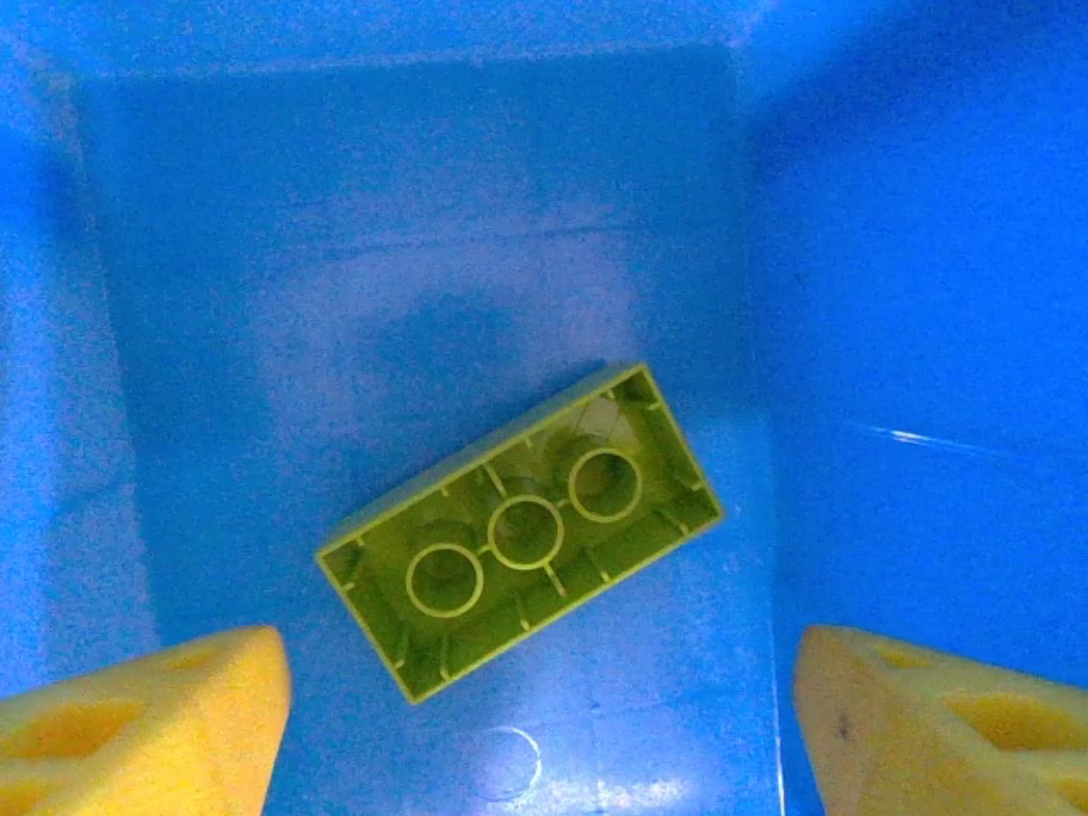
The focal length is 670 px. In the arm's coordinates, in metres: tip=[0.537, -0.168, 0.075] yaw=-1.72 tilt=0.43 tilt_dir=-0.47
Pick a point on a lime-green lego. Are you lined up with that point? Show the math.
Lime-green lego: pixel (466, 560)
Spot straight below the gripper: (518, 605)
Error right in the image ≈ -0.009 m
Error up in the image ≈ 0.008 m
Image right, in the arm's axes = (cos(yaw), sin(yaw)) = (cos(-1.72), sin(-1.72)) = (-0.149, -0.989)
Image up, in the arm's axes = (-sin(yaw), cos(yaw)) = (0.989, -0.149)
Move = error right × image right + error up × image up = -0.009 × (-0.149, -0.989) + 0.008 × (0.989, -0.149) = (0.009, 0.008) m
Target = tip + move = (0.537, -0.168) + (0.009, 0.008) = (0.546, -0.160) m
Length of the move = √(0.009² + 0.008²) = 0.012 m
Lined up (within 0.02 m)? 0.012 < 0.02, so yes
